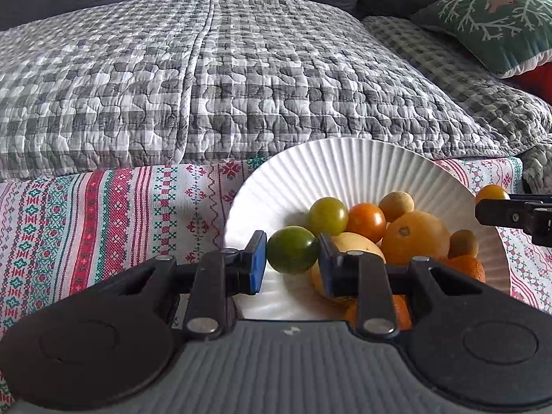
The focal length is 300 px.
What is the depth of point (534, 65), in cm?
35.6
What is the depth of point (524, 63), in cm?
35.3
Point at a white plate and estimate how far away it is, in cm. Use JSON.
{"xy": [354, 171], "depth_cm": 24.8}
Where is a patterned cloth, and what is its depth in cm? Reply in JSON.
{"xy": [51, 236], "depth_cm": 18.3}
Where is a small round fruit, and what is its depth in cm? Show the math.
Pixel: (292, 247)
Opposite edges: (292, 226), (292, 273)
Span in pixels = 273 - 226 = 47 px
Actual span: about 2.4 cm
Distance from the camera = focal length * actual span / span in pixels = 300 * 2.4 / 47 = 15.3 cm
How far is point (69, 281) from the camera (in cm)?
16.0
